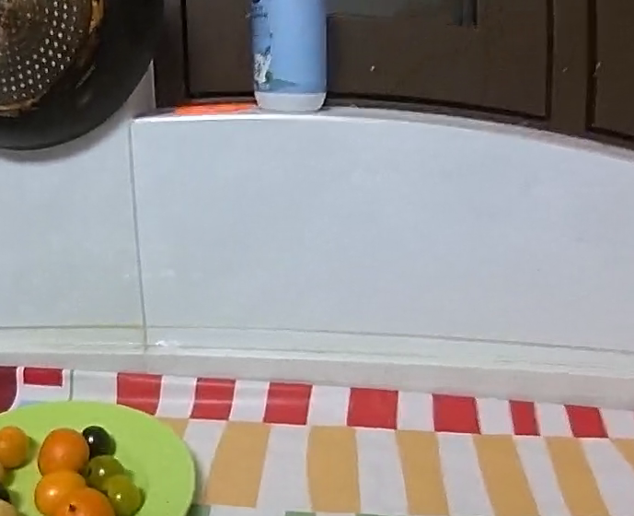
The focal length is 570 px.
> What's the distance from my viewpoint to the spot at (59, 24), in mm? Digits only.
370
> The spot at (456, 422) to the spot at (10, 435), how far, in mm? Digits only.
366
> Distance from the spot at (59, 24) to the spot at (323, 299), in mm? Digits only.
309
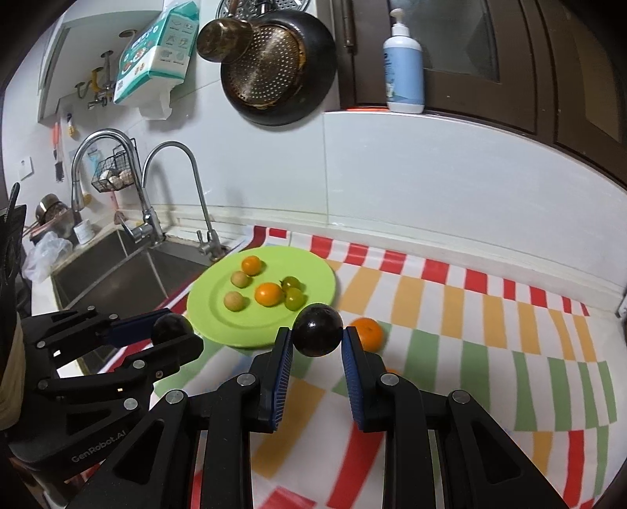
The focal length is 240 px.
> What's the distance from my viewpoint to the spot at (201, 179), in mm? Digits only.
514
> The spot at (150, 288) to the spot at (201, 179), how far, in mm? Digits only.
286
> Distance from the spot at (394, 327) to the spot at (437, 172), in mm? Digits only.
235
